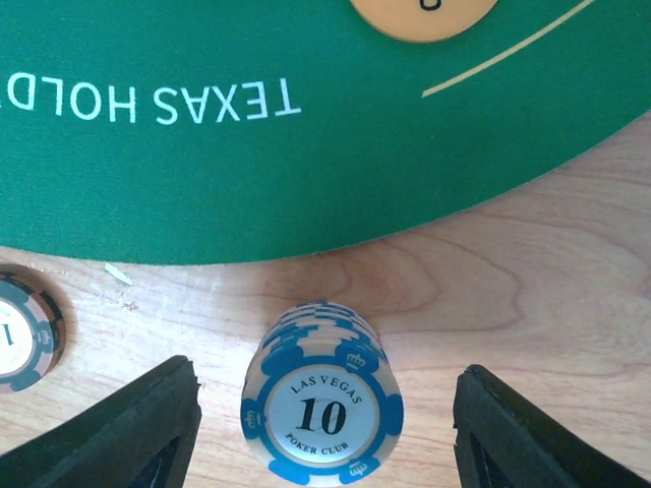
camera-to-striped chip seen at [22, 327] distance (mm): 125
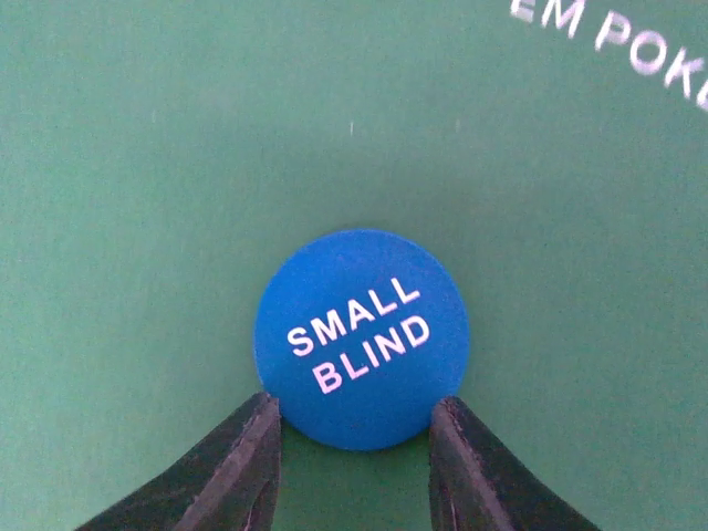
camera-to-point at [12, 238] distance (mm): 99
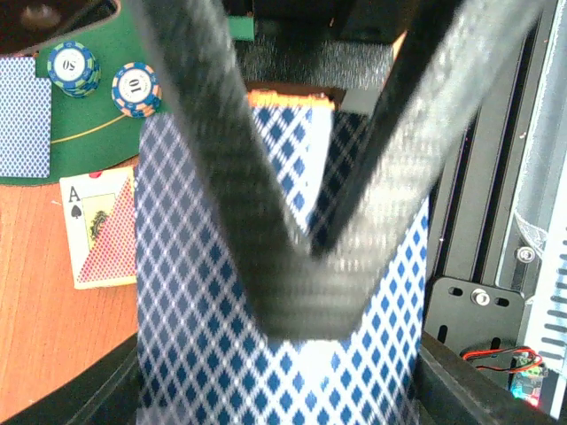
camera-to-orange chip seen at [135, 88] distance (mm): 285
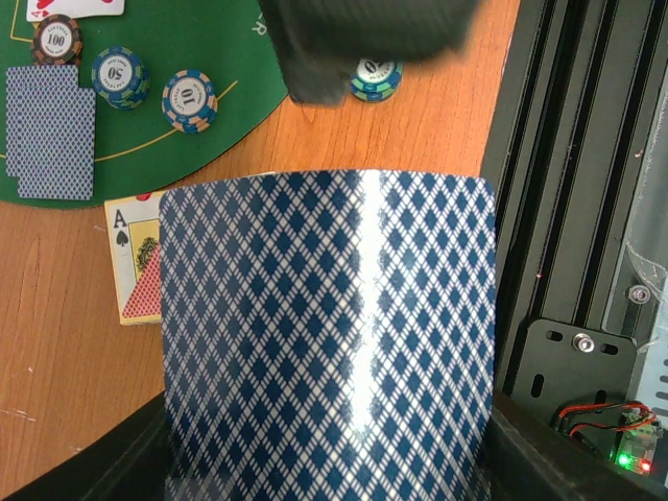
camera-to-deck seen at [329, 334] distance (mm): 59
